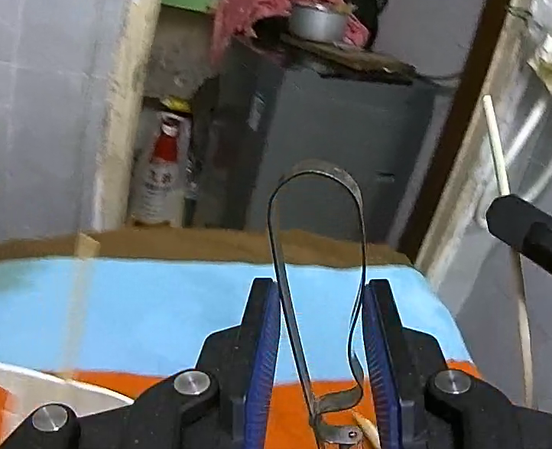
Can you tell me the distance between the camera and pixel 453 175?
984mm

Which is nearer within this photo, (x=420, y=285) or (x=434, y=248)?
(x=420, y=285)

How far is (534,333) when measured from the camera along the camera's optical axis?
0.88 metres

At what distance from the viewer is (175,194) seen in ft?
5.87

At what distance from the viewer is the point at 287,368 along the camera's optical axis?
1.349 ft

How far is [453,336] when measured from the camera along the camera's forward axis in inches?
19.62

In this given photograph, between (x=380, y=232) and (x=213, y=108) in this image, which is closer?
(x=380, y=232)

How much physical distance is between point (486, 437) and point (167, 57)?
2.03 meters

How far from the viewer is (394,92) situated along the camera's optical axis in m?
1.22

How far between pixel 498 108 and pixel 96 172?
78.2 centimetres

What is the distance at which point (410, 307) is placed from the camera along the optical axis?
51.8 cm

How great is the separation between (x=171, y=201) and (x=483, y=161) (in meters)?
1.21

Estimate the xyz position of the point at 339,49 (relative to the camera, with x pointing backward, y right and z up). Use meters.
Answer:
(-1.317, 0.182, 0.515)

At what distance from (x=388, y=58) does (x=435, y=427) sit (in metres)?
1.42

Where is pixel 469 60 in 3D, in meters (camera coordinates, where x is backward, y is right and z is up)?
(-0.934, 0.426, 0.357)

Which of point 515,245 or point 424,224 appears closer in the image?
point 515,245

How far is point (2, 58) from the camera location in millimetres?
595
